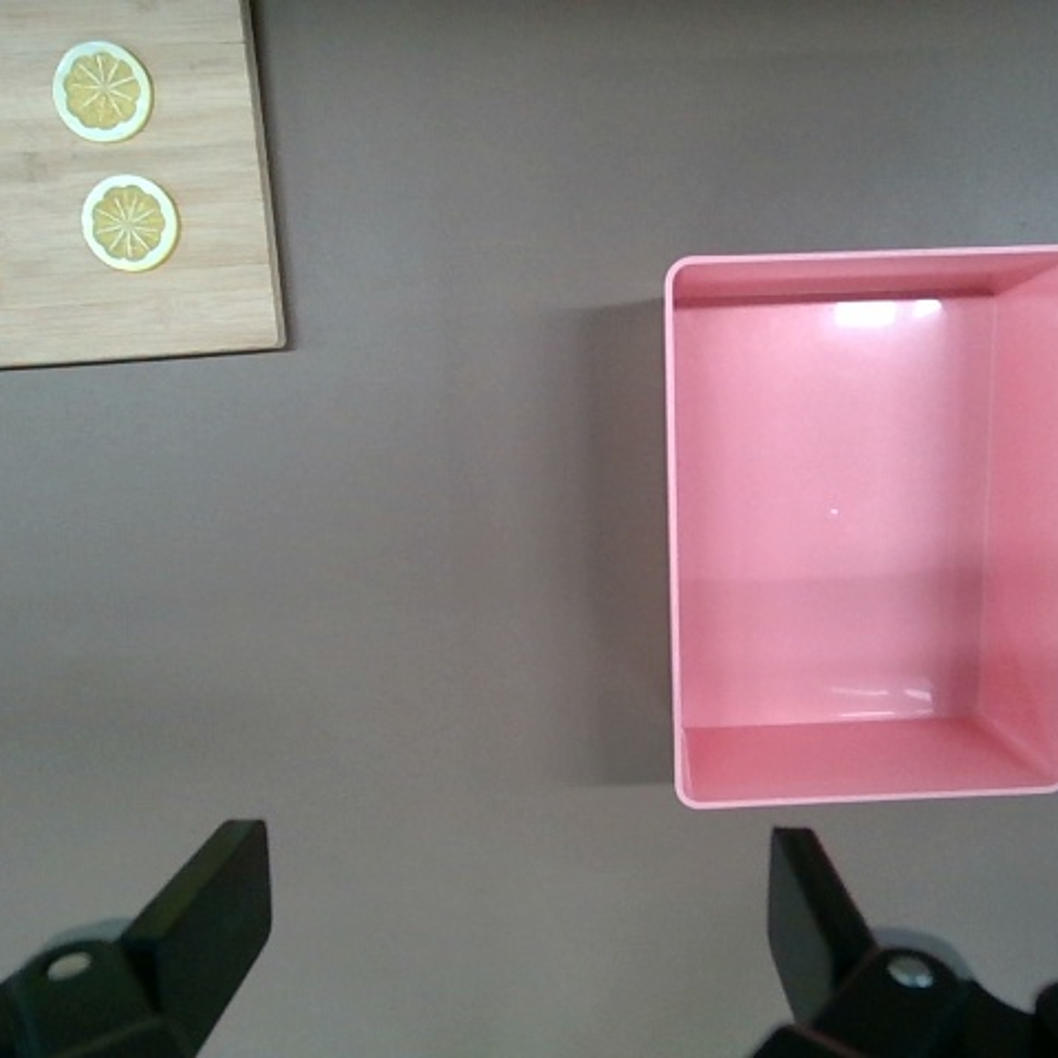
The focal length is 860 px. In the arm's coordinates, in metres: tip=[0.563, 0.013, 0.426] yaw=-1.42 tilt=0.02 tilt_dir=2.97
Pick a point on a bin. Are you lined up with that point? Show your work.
Bin: pixel (876, 761)
Where the gripper would land: (565, 535)
Error right in the picture ≈ 0.200 m
Error up in the picture ≈ -0.143 m
Picture right, in the arm's axes = (cos(yaw), sin(yaw)) = (cos(-1.42), sin(-1.42)) = (0.150, -0.989)
Picture up, in the arm's axes = (-sin(yaw), cos(yaw)) = (0.989, 0.150)
Move = error right × picture right + error up × picture up = 0.200 × (0.150, -0.989) + (-0.143) × (0.989, 0.150) = (-0.111, -0.219) m
New position = tip + move = (0.563, 0.013) + (-0.111, -0.219) = (0.452, -0.206) m
Length of the move = √((-0.111)² + (-0.219)²) = 0.246 m
Lined up (within 0.02 m)? 0.246 ≥ 0.02, so no
